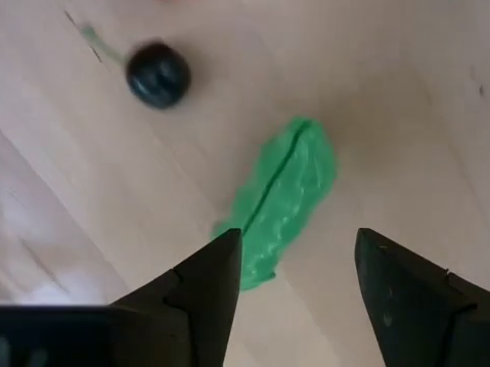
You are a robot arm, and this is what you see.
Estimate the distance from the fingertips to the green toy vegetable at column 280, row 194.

0.024 m

